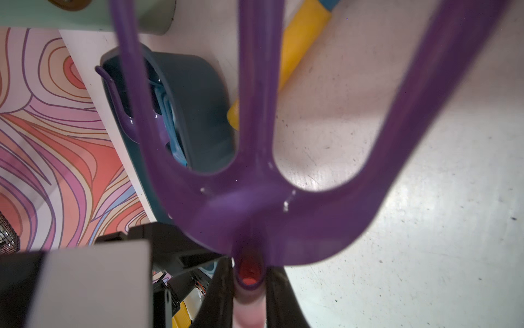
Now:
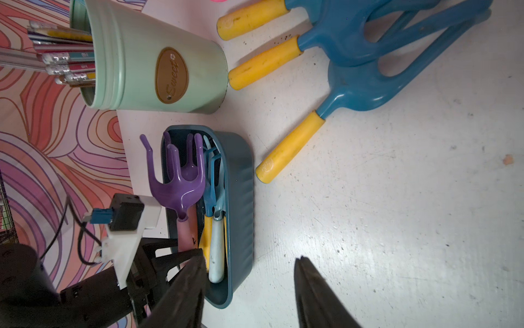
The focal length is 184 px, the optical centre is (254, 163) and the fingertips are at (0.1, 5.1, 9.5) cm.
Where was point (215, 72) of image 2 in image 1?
out of view
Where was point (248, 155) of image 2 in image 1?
[218, 90]
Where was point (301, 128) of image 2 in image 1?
[290, 34]
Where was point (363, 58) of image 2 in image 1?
out of view
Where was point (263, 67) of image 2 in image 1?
out of view
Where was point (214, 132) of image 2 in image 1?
[153, 54]
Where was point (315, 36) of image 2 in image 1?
out of view
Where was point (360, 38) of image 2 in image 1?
out of view
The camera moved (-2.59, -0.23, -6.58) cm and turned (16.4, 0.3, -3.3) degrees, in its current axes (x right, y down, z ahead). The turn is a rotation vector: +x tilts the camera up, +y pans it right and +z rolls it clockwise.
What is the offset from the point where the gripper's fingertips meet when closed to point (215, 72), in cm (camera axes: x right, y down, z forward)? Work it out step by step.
Match in image 1: out of view, so can't triangulate
Estimated depth ≈ 25.4 cm
Right of the camera ≈ -5.3 cm
Down from the camera ≈ -11.7 cm
From the fingertips = (right, down, depth) − fingertips = (-5.3, -11.7, 25.4) − (0.1, 5.1, 9.5) = (-5.4, -16.8, 15.9) cm
Would the fingertips close on that exact spot? no
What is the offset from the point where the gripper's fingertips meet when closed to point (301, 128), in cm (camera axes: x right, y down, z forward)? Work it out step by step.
Match in image 1: (290, 34)
Lens distortion: small, but non-square pixels can throw off triangulation
Estimated depth ≈ 19.6 cm
Right of the camera ≈ 5.1 cm
Down from the camera ≈ -3.5 cm
From the fingertips = (right, down, depth) − fingertips = (5.1, -3.5, 19.6) − (0.1, 5.1, 9.5) = (5.0, -8.6, 10.1) cm
Would the fingertips close on that exact spot? no
